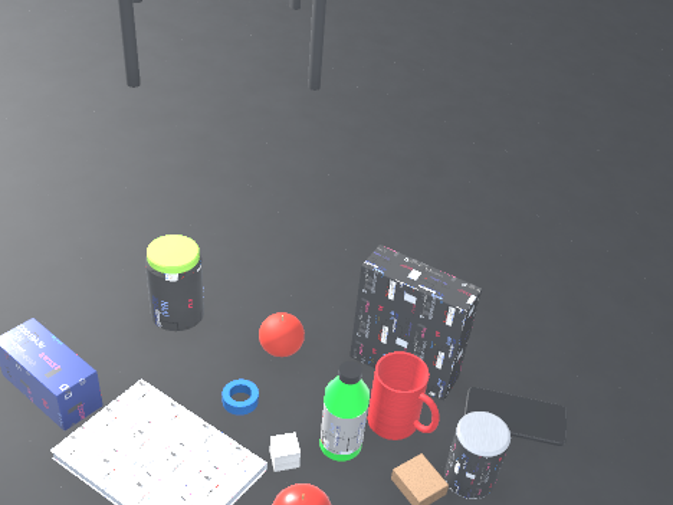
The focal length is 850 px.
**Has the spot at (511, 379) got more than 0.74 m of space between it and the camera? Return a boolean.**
true

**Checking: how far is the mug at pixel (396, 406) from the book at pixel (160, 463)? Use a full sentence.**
The direct distance between the mug at pixel (396, 406) and the book at pixel (160, 463) works out to 0.32 m.

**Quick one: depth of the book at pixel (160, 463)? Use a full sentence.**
From the viewpoint of this photo, the book at pixel (160, 463) is 1.15 m away.

